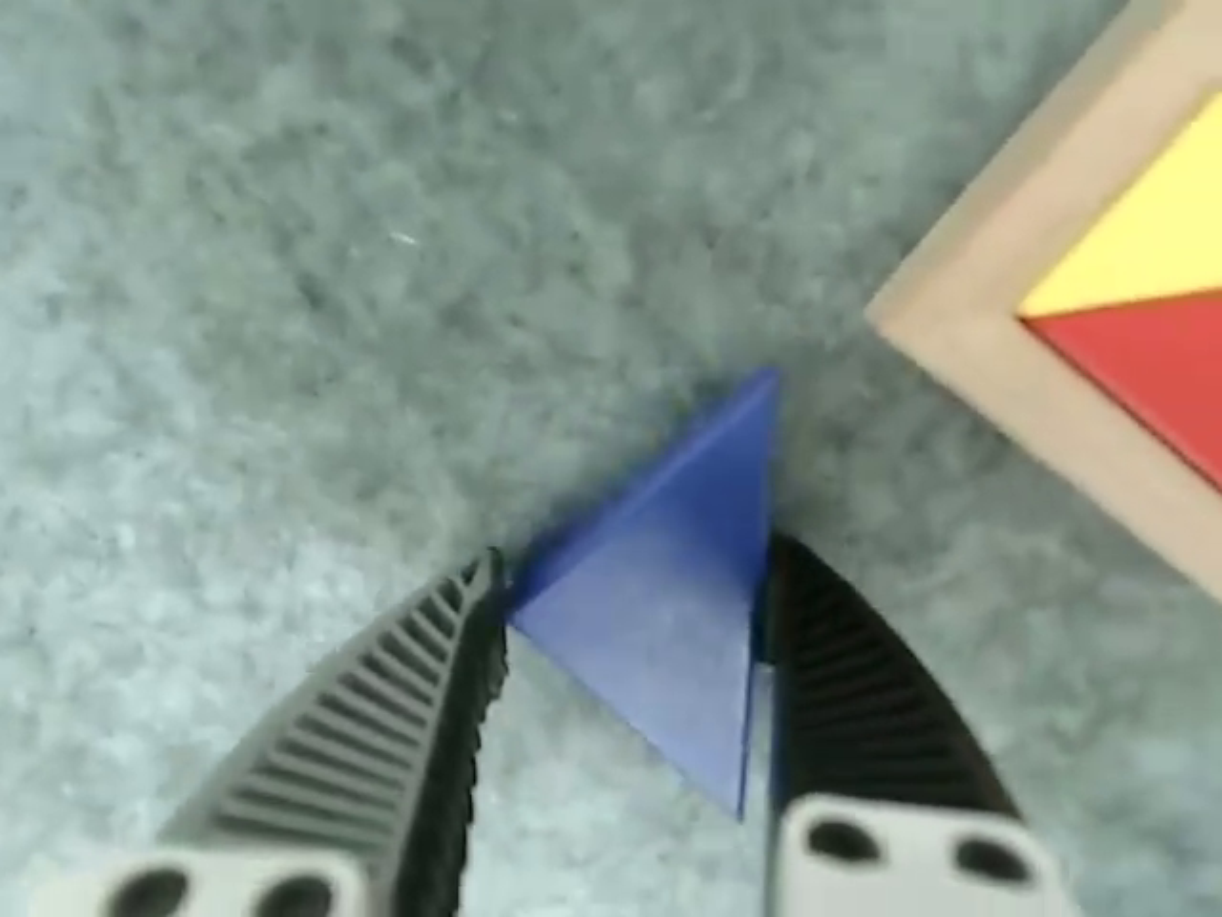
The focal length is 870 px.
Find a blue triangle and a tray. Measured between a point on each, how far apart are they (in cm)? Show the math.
Blue triangle: pixel (657, 572), depth ≈ 10.4 cm
Tray: pixel (993, 289), depth ≈ 9.2 cm
Difference in the image plane ≈ 4.7 cm
Depth difference = 10.4 − 9.2 = 1.2 cm
Straight-line distance = √(difference in the image plane² + depth difference²) = √(4.7² + 1.2²) = 4.9 cm
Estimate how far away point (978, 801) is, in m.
0.080
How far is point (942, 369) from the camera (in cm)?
9.7
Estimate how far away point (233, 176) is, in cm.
9.0
